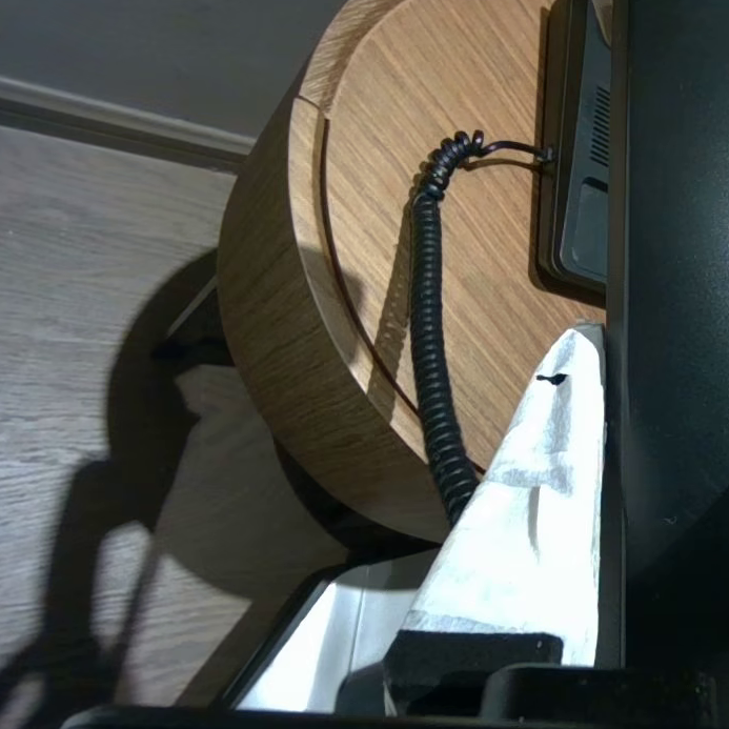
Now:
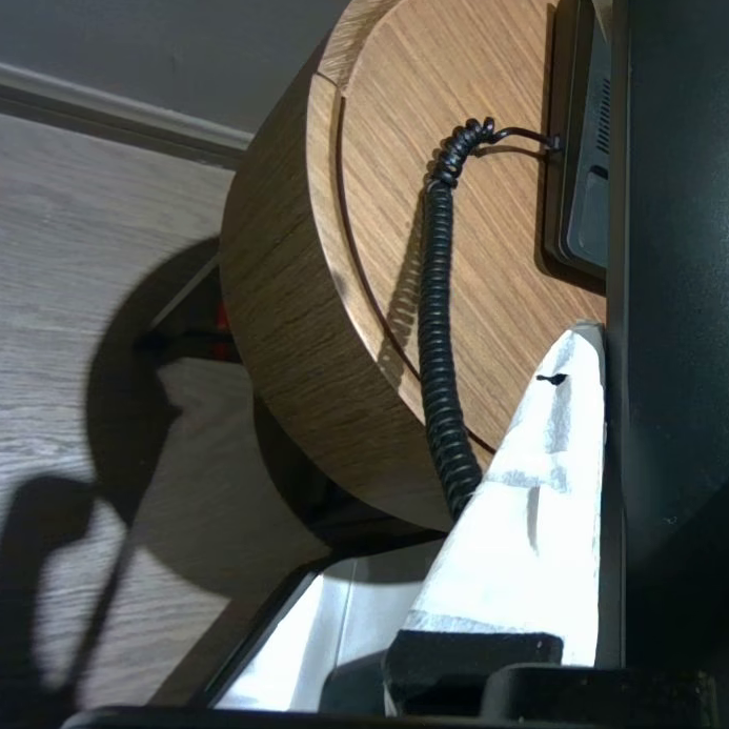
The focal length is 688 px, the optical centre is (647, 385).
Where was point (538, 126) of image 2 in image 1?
[531, 137]
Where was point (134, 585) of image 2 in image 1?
[158, 589]
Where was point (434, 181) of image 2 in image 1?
[421, 194]
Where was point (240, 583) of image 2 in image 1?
[261, 585]
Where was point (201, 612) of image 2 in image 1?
[223, 615]
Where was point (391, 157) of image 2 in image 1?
[377, 177]
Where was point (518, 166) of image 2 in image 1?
[510, 179]
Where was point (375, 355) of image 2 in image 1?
[363, 382]
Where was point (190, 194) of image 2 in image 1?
[203, 201]
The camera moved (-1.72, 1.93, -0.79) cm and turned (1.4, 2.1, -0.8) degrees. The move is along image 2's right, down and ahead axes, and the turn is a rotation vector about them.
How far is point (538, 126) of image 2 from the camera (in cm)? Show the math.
In image 1: (531, 137)
Lens distortion: small
With the camera's turn undone = (531, 137) rotated by (-1.4, -2.1, 0.8) degrees = (509, 152)
Parallax in x = 509 - 538 = -29 px
Pixels from centre = 509 - 647 = -138 px
Depth = (focal length * move right - pixels from centre * move ahead) / parallax = (688 * (-1.72) - (-138) * (-0.79)) / (-29) = (-1183.36 - 109.02) / (-29) = -1292.38 / (-29) = 44.6 cm
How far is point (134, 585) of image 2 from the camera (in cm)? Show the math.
In image 1: (158, 589)
Lens distortion: too large to triangulate
Estimated depth: about 71.5 cm
